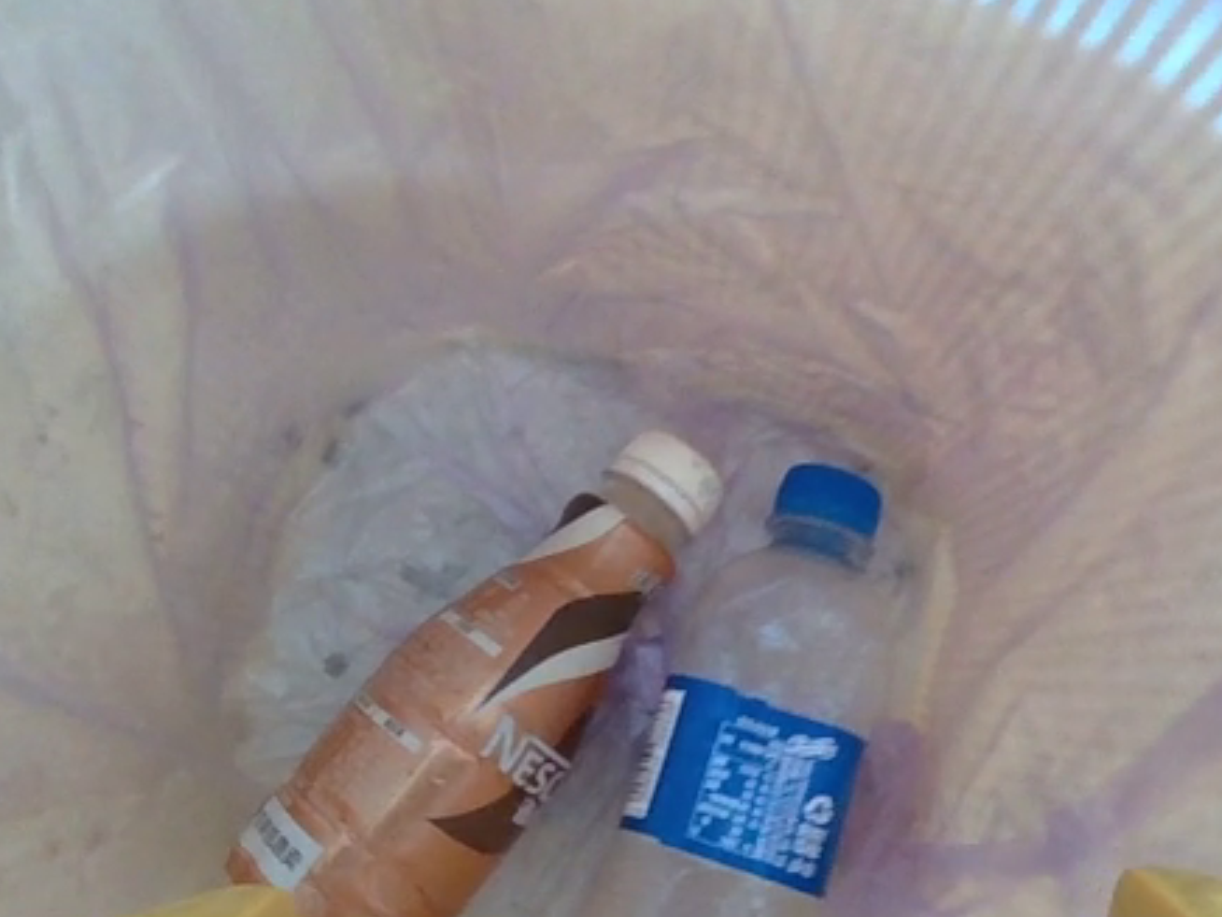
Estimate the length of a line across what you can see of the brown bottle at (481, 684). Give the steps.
Actual size ≈ 5.3 cm
Endpoints: (416, 631), (570, 757)
Apparent size = √((570 − 416)² + (757 − 631)²) = 199 px
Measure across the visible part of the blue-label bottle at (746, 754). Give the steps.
Actual size ≈ 5.3 cm
Endpoints: (653, 723), (852, 790)
Apparent size = √((852 − 653)² + (790 − 723)²) = 210 px
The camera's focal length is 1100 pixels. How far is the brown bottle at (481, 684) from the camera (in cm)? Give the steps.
Depth = focal length × actual size ÷ apparent size = 1100 × 5.3 ÷ 199 = 29.3 cm
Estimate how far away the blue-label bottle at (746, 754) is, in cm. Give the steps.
Depth = focal length × actual size ÷ apparent size = 1100 × 5.3 ÷ 210 = 27.8 cm
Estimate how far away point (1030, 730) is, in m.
0.241
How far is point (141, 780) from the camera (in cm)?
27.4
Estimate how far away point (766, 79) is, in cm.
18.7
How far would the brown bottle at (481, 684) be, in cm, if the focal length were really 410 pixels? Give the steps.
Depth = focal length × actual size ÷ apparent size = 410 × 5.3 ÷ 199 = 10.9 cm
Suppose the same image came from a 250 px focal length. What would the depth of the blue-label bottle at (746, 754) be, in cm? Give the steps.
Depth = focal length × actual size ÷ apparent size = 250 × 5.3 ÷ 210 = 6.3 cm
